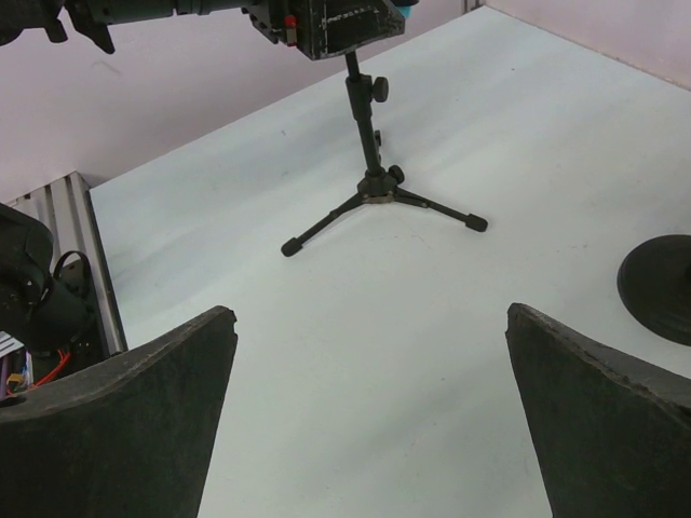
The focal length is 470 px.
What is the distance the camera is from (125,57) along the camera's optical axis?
64.6 cm

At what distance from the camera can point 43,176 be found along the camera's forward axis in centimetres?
69.4

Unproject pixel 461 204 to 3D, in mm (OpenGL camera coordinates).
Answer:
(127, 59, -500)

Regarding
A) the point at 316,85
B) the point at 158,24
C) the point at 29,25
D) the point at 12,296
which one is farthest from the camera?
the point at 316,85

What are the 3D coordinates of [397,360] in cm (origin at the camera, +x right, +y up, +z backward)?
(4.6, -8.8, -40.0)

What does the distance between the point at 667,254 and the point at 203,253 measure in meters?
0.469

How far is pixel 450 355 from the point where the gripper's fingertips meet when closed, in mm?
265

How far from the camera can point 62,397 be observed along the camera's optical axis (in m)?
0.078

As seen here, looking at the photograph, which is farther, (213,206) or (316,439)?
(213,206)

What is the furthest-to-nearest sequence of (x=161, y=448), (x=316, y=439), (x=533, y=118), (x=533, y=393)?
1. (x=533, y=118)
2. (x=316, y=439)
3. (x=533, y=393)
4. (x=161, y=448)

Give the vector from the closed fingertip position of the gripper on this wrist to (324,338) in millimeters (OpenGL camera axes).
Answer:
(-27, -56, -283)

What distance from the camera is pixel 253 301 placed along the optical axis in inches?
18.83

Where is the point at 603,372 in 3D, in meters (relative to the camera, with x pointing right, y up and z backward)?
(0.050, -0.022, -0.087)

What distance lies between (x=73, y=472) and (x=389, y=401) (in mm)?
329

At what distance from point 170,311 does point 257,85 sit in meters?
0.423

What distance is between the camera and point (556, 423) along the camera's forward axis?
0.108 meters

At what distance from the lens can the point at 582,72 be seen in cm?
60.9

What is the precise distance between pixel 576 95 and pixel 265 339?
490 millimetres

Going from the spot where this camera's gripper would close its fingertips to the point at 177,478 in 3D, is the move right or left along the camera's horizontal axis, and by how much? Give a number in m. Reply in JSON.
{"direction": "left", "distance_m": 0.046}

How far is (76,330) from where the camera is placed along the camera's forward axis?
1.549 feet

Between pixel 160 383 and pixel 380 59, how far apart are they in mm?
732

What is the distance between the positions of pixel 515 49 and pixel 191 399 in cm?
72.6

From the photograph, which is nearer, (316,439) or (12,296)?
(316,439)

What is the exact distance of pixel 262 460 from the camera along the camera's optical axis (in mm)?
372

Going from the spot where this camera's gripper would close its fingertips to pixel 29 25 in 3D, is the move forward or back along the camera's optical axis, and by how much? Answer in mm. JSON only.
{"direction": "forward", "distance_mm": 120}

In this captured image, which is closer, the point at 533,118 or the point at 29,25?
the point at 29,25

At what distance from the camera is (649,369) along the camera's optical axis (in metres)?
0.090
